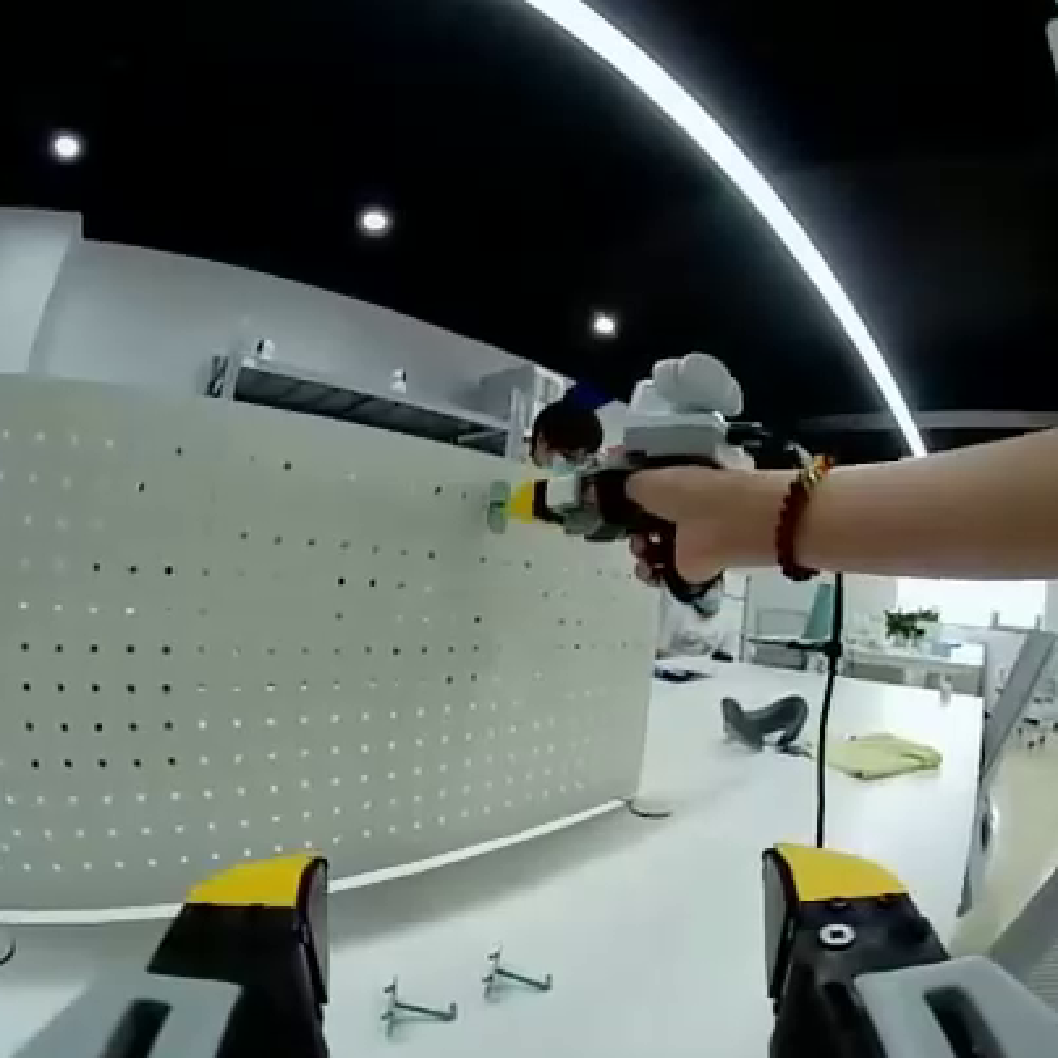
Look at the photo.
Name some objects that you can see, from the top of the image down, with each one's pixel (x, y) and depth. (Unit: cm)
green potted plant: [902, 627], 341.5 cm
dark gray curved object: [786, 716], 95.8 cm
yellow cloth: [868, 755], 81.5 cm

